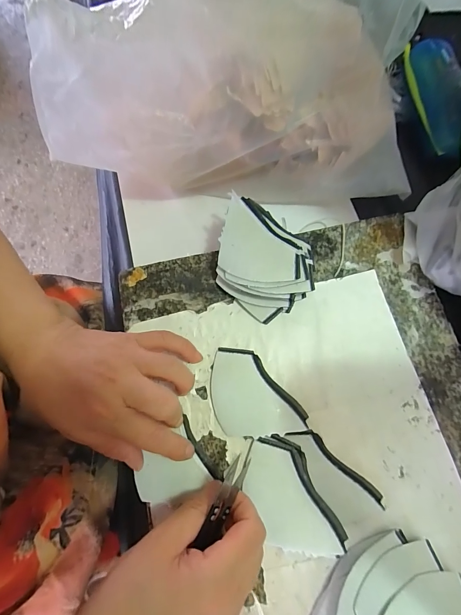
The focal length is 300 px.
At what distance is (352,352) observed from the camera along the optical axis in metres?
0.28

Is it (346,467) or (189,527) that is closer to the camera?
(189,527)

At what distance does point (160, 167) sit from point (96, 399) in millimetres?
220

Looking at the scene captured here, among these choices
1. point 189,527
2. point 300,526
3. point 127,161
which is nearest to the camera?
point 189,527

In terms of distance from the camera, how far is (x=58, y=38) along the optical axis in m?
0.17

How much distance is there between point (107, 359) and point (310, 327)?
0.586 ft

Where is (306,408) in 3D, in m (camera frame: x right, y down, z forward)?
(0.066, 0.088, 0.265)

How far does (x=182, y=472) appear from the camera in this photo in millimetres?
254

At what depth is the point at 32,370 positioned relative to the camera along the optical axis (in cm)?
22.5

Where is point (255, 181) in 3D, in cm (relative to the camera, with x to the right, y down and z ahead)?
(2.8, -14.1, 34.2)

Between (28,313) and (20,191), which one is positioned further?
(20,191)

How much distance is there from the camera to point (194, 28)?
20.6 cm

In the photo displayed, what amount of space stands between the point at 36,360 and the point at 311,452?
0.23 m

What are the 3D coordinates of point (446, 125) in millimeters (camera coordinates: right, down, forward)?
(245, -207, 346)

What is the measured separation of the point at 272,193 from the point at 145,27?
0.19 m

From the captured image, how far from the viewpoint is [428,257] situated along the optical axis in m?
0.29

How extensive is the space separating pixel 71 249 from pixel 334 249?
1055 mm

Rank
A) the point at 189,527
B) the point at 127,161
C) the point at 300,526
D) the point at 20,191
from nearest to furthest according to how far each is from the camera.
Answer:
the point at 189,527, the point at 300,526, the point at 127,161, the point at 20,191

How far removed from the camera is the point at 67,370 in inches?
8.80

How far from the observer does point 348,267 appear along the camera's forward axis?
0.987 ft

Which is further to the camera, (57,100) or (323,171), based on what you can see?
(323,171)

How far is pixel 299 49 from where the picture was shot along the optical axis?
0.24 metres

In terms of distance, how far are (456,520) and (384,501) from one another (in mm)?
56
